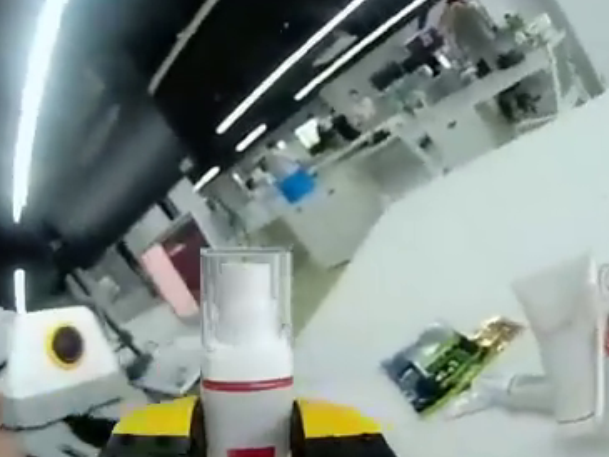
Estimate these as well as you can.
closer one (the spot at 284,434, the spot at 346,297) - the spot at 284,434
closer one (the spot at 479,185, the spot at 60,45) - the spot at 479,185
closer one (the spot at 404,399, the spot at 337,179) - the spot at 404,399
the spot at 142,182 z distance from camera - 0.63 m
